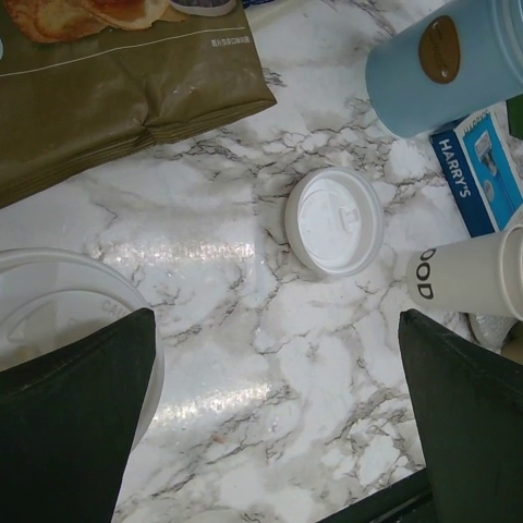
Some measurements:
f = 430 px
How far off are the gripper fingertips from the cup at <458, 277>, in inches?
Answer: 11.8 in.
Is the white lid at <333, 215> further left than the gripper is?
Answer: No.
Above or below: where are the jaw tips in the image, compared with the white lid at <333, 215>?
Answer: Below.
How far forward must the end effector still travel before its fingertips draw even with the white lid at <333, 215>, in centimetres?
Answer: 18.6 cm.
